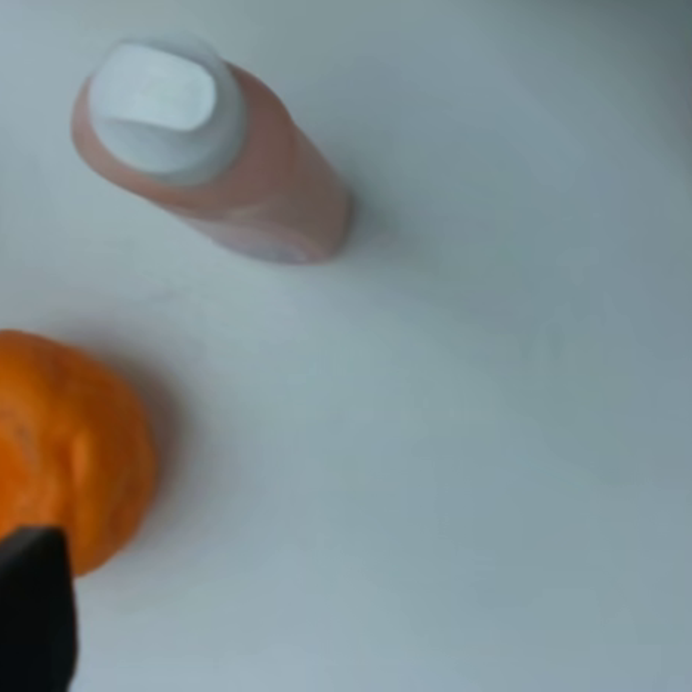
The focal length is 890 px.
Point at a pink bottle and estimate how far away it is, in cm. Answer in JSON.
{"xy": [209, 153], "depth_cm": 16.4}
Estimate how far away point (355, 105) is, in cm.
27.4
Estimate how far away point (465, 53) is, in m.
0.274
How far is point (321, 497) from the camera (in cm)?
26.9
